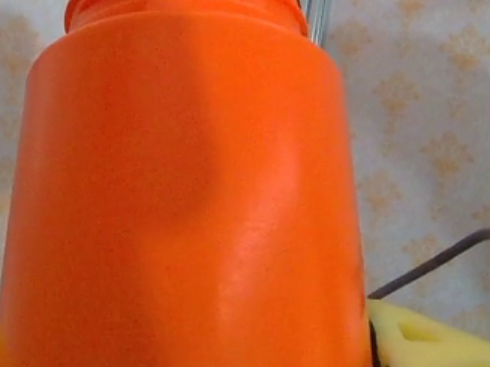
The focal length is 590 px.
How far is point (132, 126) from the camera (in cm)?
7.0
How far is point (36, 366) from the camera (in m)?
0.064
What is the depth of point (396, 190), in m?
0.724
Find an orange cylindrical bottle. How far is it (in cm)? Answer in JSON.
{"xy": [183, 330], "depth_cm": 6.1}
